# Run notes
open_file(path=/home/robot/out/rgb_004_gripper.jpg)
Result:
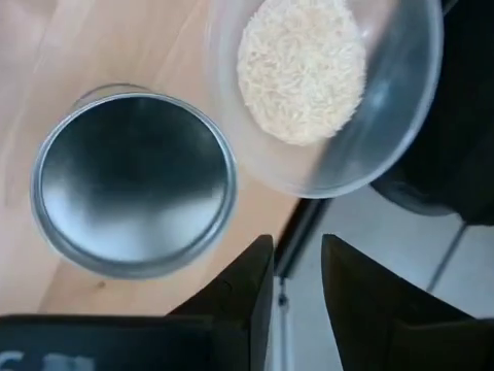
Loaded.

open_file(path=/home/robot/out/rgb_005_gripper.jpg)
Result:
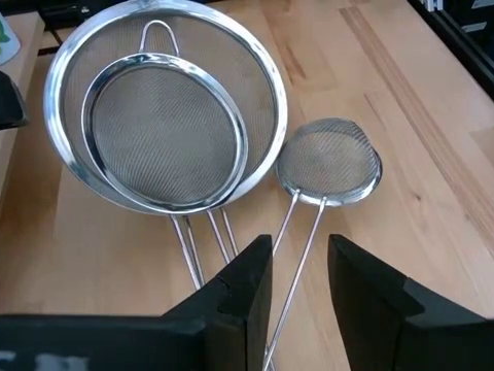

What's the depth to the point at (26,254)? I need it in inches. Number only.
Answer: 11
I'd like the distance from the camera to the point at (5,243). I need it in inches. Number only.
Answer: 11
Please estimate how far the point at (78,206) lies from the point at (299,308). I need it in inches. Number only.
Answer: 8
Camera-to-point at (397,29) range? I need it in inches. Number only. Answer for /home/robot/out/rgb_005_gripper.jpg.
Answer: 15
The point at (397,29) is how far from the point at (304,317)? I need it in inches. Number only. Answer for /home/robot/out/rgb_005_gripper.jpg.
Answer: 14
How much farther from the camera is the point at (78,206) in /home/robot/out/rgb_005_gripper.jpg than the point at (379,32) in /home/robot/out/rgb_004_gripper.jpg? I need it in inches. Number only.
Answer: 3
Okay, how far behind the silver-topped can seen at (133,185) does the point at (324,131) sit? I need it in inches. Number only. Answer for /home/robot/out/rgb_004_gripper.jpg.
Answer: 5
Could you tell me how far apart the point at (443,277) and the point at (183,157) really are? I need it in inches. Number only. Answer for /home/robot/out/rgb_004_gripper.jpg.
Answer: 61
